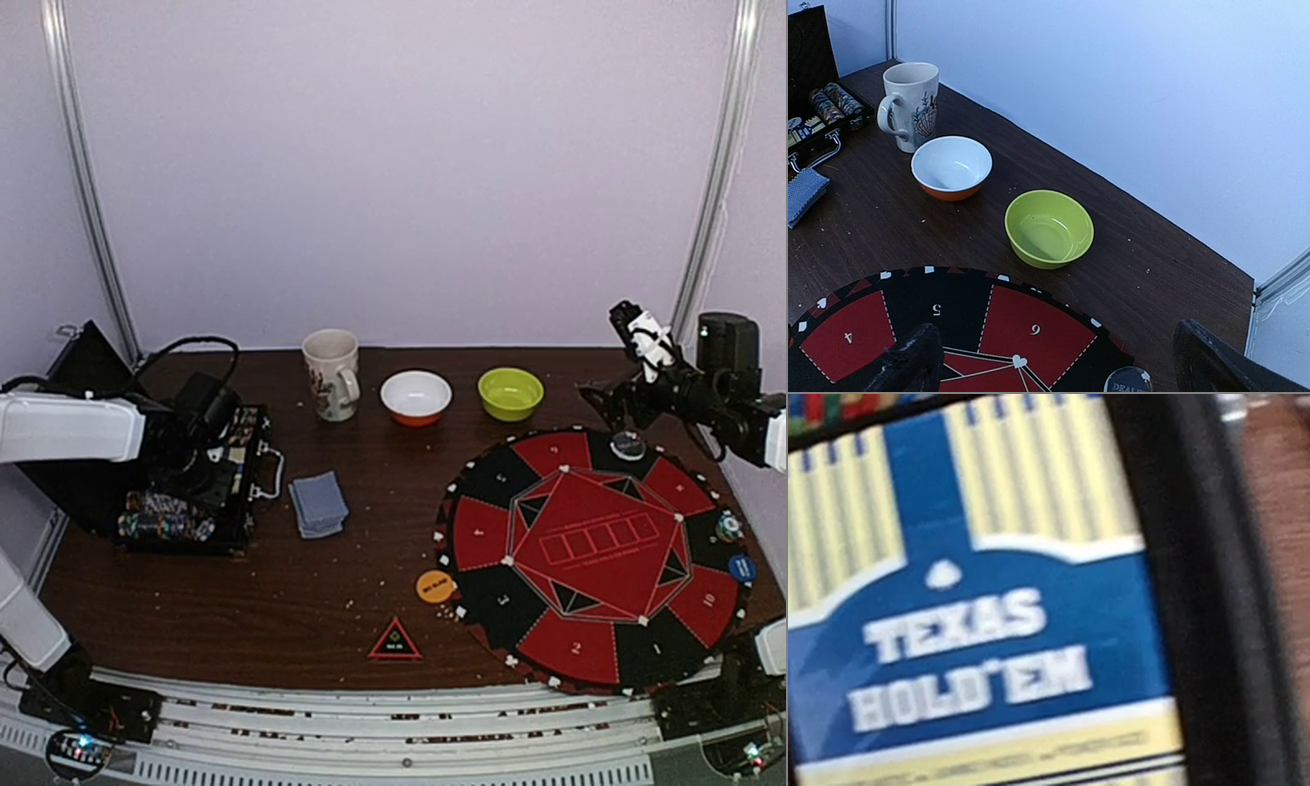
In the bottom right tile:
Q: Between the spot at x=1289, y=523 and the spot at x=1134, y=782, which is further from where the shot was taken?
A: spot at x=1289, y=523
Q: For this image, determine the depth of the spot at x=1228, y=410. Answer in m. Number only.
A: 0.108
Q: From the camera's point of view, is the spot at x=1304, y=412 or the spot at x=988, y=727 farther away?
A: spot at x=1304, y=412
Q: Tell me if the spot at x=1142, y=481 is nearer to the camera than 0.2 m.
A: yes
